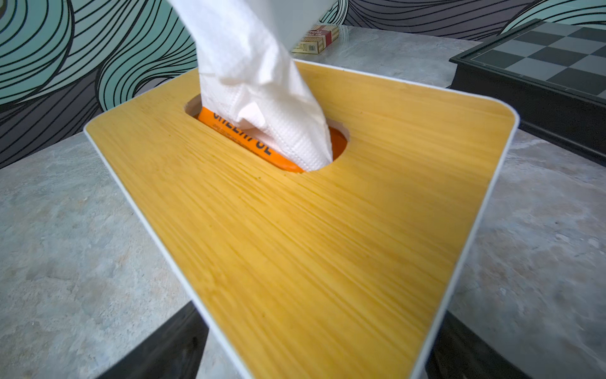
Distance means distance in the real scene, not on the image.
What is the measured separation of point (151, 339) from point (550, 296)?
0.20 metres

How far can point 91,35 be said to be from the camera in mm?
366

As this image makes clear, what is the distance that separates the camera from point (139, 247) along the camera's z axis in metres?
0.19

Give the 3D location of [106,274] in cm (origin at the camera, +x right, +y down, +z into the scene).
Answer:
(-16.8, 6.8, 17.7)

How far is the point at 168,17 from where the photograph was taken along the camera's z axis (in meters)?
0.43

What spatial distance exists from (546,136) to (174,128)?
0.30m

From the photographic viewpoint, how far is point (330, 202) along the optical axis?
8.5 cm

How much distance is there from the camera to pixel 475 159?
0.294 ft

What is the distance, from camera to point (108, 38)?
38.1cm

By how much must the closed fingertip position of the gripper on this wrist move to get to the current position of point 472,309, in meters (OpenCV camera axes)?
(0.092, 0.014, 0.026)

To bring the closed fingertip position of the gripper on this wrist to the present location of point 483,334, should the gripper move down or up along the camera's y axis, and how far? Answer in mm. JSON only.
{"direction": "down", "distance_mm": 23}

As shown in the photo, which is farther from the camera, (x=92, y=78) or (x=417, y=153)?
(x=92, y=78)

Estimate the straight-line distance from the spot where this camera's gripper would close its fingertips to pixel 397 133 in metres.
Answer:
0.09

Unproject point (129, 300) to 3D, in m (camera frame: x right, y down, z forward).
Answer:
(-0.134, 0.079, 0.159)

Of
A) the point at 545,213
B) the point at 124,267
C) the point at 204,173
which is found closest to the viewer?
the point at 204,173

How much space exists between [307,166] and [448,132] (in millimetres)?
68

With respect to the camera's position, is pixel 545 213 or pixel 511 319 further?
pixel 545 213

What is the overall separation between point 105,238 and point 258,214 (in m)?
0.21

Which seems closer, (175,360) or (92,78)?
(175,360)

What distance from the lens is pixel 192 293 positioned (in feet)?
0.21

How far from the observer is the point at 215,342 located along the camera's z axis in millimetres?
128

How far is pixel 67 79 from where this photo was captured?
1.197ft

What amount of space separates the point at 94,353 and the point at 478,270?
253 mm

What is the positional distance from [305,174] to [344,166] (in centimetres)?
1.7

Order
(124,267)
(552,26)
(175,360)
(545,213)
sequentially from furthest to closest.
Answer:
(552,26) > (124,267) > (545,213) > (175,360)

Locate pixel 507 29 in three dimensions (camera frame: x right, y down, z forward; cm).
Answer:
(31.9, -23.5, 33.8)

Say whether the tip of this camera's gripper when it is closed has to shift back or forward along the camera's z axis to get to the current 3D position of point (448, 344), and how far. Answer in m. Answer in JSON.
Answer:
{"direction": "back", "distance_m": 0.031}
